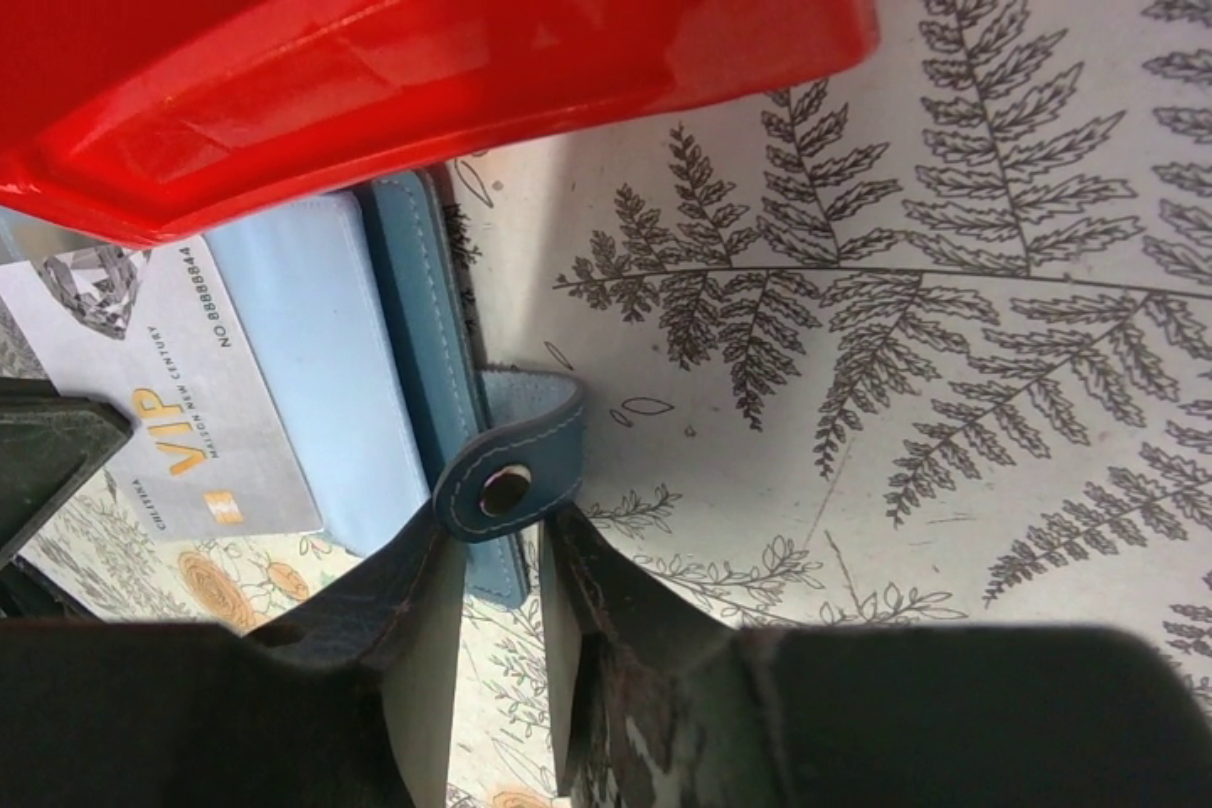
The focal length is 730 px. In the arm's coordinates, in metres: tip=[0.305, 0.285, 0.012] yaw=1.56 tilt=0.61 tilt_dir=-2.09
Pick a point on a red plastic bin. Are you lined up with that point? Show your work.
Red plastic bin: pixel (138, 118)
Spot straight below the gripper: (519, 482)
Offset right in the image ≈ -0.031 m
Offset up in the image ≈ 0.079 m
Image right, in the arm's axes = (cos(yaw), sin(yaw)) = (cos(1.56), sin(1.56)) = (0.011, 1.000)
Image up, in the arm's axes = (-sin(yaw), cos(yaw)) = (-1.000, 0.011)
Move = offset right × image right + offset up × image up = -0.031 × (0.011, 1.000) + 0.079 × (-1.000, 0.011) = (-0.079, -0.030) m
Target = tip + move = (0.305, 0.285) + (-0.079, -0.030) = (0.226, 0.255) m
Distance to move = √((-0.079)² + (-0.030)²) = 0.085 m
Lined up (within 0.02 m)? 0.085 ≥ 0.02, so no
